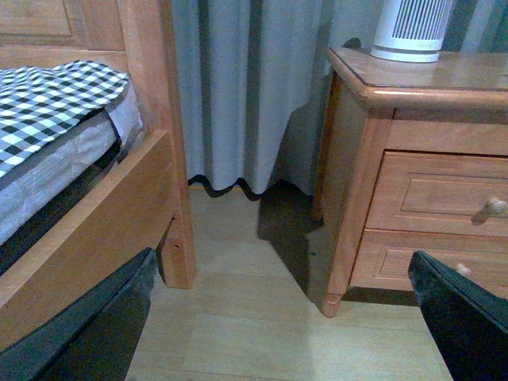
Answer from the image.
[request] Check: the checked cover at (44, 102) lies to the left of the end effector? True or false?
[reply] true
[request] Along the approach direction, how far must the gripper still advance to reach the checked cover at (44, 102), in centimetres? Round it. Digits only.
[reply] 25
